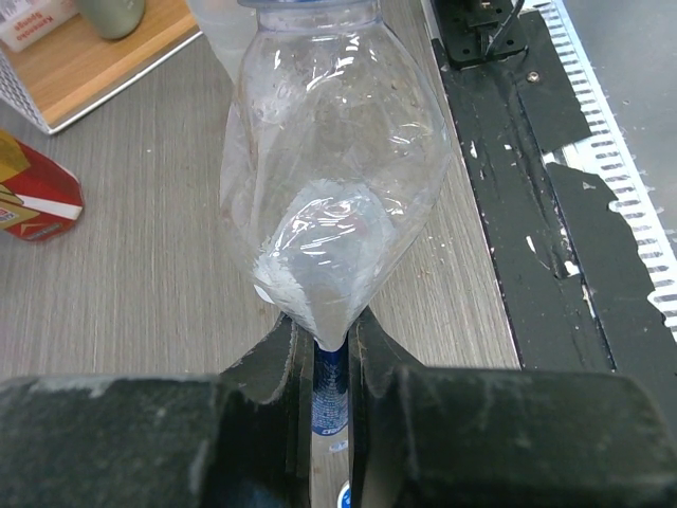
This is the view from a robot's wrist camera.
(1) Point [519, 231] nearer to the lens than point [270, 273]? (Y/N)
Solution: N
(2) Compute the depth of point [624, 241] in camera coordinates. Measure in millimetres.
Solution: 309 mm
(3) Under 200 mm from the camera, point [438, 303]? (Y/N)
Solution: N
(4) Distance between point [624, 241] and point [438, 303] please
Measure in millimetres.
Solution: 147 mm
(5) Can you tell how much farther the camera is from point [321, 62] than from point [41, 457] in millimetres?
Solution: 62 mm
(6) Find the distance between point [449, 328] and the camera. Measure in millimetres.
Solution: 309 mm
(7) Estimate how far point [321, 62] lies from point [449, 328] in the physical scene. Measure in millimetres.
Solution: 253 mm
(8) Could you tell me how far apart point [270, 273] and point [519, 231] really are in millimetres?
Solution: 278 mm
